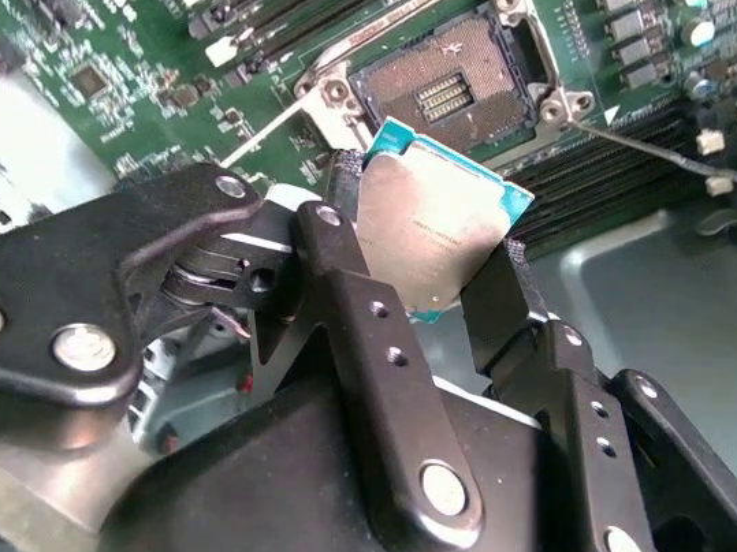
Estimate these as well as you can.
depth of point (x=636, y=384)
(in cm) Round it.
11 cm

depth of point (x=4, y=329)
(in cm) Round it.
6 cm

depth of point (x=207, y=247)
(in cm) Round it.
10 cm

